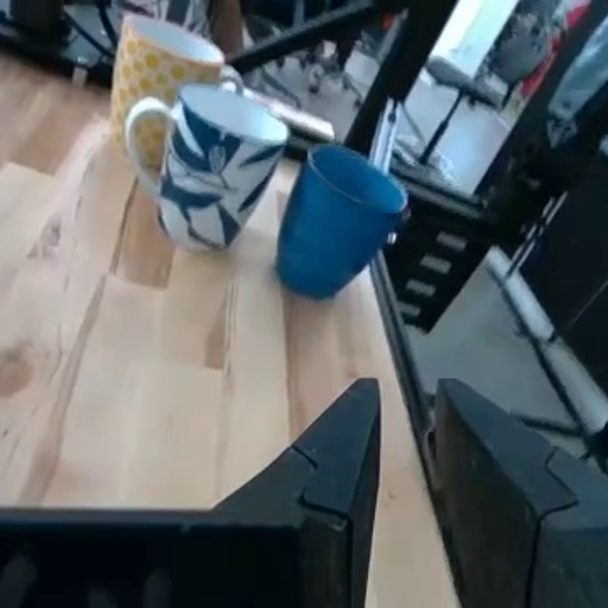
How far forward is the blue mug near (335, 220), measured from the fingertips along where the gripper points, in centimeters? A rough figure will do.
Around 31 cm to go.

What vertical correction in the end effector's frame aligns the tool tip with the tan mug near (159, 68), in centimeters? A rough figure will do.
For the arm to point straight at the tan mug near (159, 68), its up/down shift in the end effector's frame is 9 cm up.

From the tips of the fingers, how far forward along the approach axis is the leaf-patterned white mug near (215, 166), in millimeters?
302 mm forward.

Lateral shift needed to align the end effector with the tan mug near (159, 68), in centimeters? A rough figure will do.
About 18 cm left.

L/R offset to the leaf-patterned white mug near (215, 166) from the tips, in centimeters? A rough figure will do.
Roughly 12 cm left for the leaf-patterned white mug near (215, 166).

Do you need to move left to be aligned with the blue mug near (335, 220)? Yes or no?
yes

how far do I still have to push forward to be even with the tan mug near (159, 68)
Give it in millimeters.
About 390 mm.

